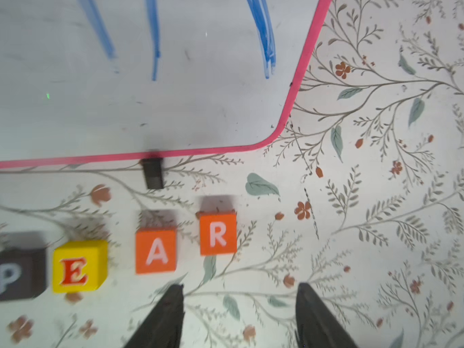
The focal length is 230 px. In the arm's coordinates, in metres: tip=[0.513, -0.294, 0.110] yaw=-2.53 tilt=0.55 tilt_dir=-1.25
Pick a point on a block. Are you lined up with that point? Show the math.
Block: pixel (14, 268)
Going straight down, the gripper lands at: (226, 240)
Gap right in the picture ~ -0.147 m
Gap up in the picture ~ -0.012 m
Picture right, in the arm's axes = (cos(yaw), sin(yaw)) = (cos(-2.53), sin(-2.53)) = (-0.819, -0.574)
Picture up, in the arm's axes = (-sin(yaw), cos(yaw)) = (0.574, -0.819)
Move = gap right * picture right + gap up * picture up = -0.147 * (-0.819, -0.574) + (-0.012) * (0.574, -0.819) = (0.114, 0.094) m
Target = tip + move = (0.513, -0.294) + (0.114, 0.094) = (0.627, -0.200) m
Distance to move = sqrt(0.114**2 + 0.094**2) = 0.148 m
Lined up (within 0.02 m)? 0.148 >= 0.02, so no
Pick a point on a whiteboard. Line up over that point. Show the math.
Whiteboard: pixel (44, 89)
Going straight down, the gripper lands at: (226, 240)
Gap right in the picture ~ -0.101 m
Gap up in the picture ~ 0.091 m
Picture right, in the arm's axes = (cos(yaw), sin(yaw)) = (cos(-2.53), sin(-2.53)) = (-0.819, -0.574)
Picture up, in the arm's axes = (-sin(yaw), cos(yaw)) = (0.574, -0.819)
Move = gap right * picture right + gap up * picture up = -0.101 * (-0.819, -0.574) + 0.091 * (0.574, -0.819) = (0.135, -0.017) m
Target = tip + move = (0.513, -0.294) + (0.135, -0.017) = (0.648, -0.311) m
Distance to move = sqrt(0.135**2 + (-0.017)**2) = 0.136 m
Lined up to begin with (within 0.02 m)? 0.136 >= 0.02, so no
